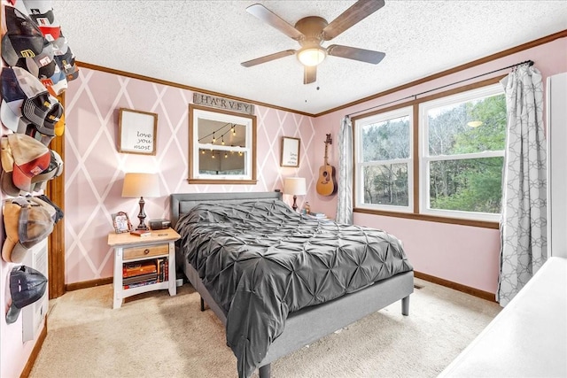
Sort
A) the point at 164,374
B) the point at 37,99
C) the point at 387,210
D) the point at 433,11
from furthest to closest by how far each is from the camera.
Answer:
the point at 387,210 > the point at 433,11 > the point at 164,374 > the point at 37,99

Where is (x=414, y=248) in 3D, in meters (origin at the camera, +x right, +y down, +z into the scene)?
(1.69, 0.77, 3.39)

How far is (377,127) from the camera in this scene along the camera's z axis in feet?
13.1

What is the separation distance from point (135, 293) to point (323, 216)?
277 cm

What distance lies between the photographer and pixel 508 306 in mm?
577

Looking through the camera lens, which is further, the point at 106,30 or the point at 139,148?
the point at 139,148

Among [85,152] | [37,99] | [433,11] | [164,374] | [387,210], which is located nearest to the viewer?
[37,99]

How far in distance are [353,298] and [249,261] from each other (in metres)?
0.82

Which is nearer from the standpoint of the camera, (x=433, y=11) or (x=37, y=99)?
(x=37, y=99)

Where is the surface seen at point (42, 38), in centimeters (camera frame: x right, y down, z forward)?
(-113, -71, 123)

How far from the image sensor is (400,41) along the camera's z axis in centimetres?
243

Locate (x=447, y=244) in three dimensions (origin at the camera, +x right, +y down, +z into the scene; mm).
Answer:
(1911, 649, 3051)

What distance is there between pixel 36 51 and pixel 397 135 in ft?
12.2

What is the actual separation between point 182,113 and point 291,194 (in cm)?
197

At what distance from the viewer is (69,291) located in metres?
2.80

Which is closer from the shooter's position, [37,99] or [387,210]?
[37,99]

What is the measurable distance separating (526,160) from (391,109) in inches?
66.2

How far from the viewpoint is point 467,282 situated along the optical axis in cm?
287

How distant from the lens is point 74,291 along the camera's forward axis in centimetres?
280

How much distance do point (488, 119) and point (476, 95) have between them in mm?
299

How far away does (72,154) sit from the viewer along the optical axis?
9.25ft

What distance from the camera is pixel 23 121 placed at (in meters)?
1.24

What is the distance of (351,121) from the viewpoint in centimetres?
423
